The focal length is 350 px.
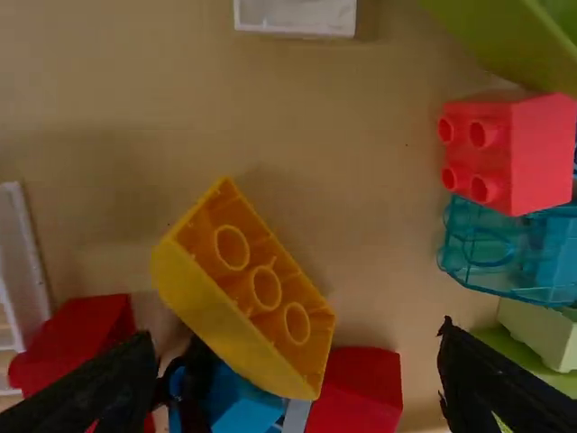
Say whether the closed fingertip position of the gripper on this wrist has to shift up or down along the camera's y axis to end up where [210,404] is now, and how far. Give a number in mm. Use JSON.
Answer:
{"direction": "down", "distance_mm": 21}

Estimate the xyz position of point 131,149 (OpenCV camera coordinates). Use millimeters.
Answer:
(-50, -21, 106)

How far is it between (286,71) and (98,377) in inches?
3.63

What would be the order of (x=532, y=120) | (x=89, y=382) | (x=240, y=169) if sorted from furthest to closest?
1. (x=240, y=169)
2. (x=532, y=120)
3. (x=89, y=382)

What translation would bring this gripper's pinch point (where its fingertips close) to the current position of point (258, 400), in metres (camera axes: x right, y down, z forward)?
(-0.012, 0.019, 0.008)

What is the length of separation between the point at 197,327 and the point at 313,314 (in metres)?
0.042

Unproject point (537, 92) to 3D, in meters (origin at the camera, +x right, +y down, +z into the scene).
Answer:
(0.065, -0.034, 0.094)

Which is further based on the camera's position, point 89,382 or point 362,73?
point 362,73

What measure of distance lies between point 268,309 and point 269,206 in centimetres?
3.6

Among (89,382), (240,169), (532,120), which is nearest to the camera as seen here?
(89,382)

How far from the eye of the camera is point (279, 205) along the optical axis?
120 millimetres

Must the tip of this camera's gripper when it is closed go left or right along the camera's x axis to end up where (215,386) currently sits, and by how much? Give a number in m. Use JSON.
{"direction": "left", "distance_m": 0.026}

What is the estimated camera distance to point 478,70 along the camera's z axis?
0.117 m

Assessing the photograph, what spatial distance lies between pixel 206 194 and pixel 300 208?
3.7 cm

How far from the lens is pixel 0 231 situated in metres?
0.098

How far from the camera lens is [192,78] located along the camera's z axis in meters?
0.103

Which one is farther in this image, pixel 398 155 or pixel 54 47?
pixel 398 155

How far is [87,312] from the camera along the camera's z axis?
0.110 metres

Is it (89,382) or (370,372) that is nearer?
(89,382)

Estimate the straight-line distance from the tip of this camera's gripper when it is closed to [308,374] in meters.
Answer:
0.014

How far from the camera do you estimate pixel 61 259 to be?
11.2 centimetres

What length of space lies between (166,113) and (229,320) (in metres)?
0.063

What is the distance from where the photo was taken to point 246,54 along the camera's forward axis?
0.340 feet

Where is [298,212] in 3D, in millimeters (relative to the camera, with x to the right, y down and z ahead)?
(1, -3, 121)

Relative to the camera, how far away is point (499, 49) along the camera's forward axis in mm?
86

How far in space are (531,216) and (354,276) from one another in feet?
0.211

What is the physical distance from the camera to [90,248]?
11.3 centimetres
